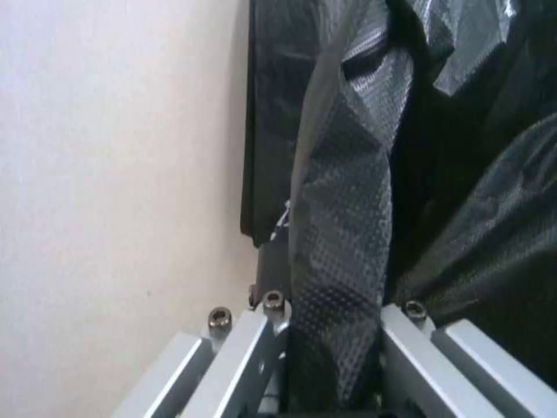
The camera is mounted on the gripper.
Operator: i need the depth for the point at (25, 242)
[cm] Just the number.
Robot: 33.1
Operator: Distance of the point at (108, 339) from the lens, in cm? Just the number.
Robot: 40.2
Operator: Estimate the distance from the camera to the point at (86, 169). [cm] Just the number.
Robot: 32.8
